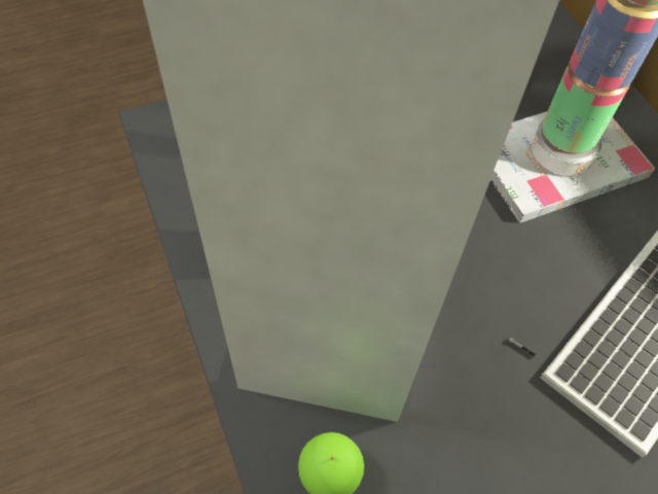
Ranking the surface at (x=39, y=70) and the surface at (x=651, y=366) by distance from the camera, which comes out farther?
The surface at (x=39, y=70).
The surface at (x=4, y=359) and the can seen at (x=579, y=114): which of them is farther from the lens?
The surface at (x=4, y=359).
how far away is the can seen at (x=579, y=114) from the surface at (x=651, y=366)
30.5 centimetres.
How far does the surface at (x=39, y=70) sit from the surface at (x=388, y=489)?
183.0 centimetres.
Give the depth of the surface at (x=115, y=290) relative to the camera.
166.6 centimetres.
